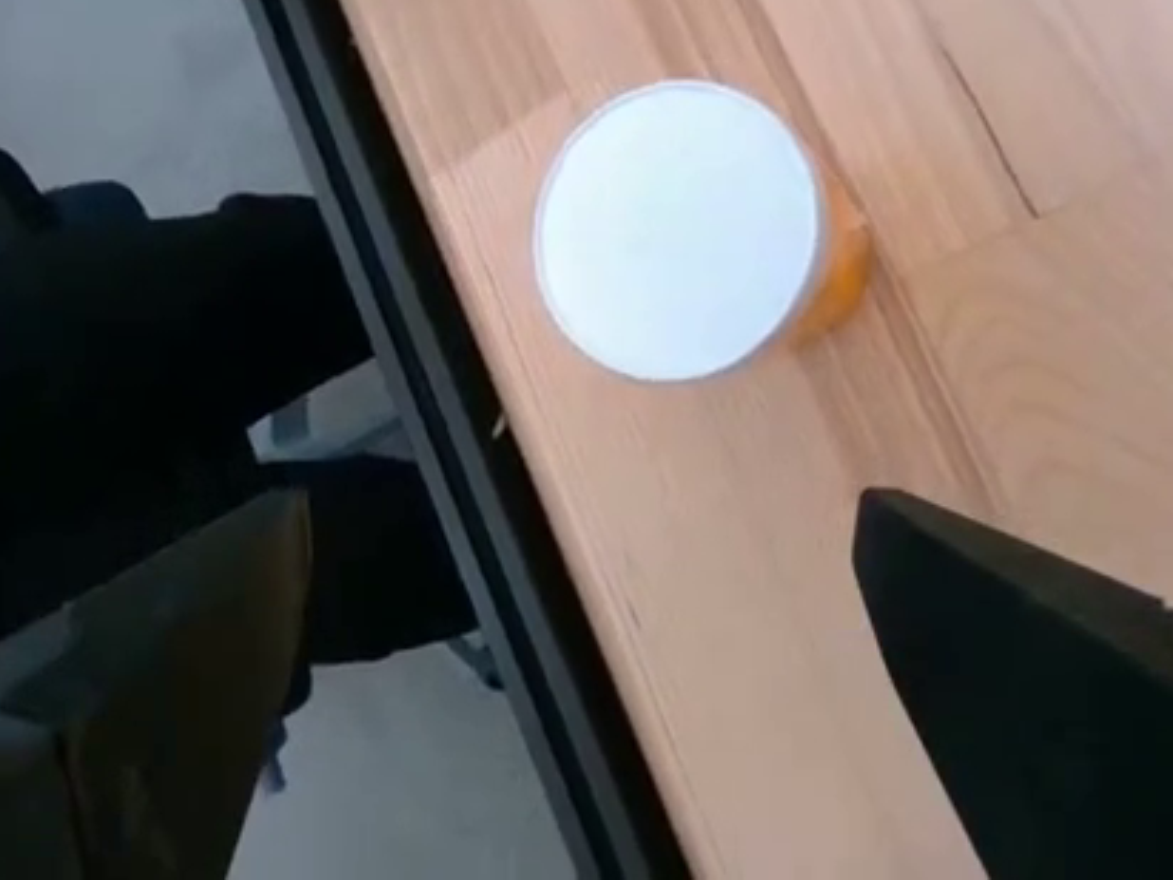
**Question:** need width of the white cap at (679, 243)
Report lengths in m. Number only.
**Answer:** 0.044

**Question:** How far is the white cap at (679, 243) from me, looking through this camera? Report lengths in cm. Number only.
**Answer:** 13.8

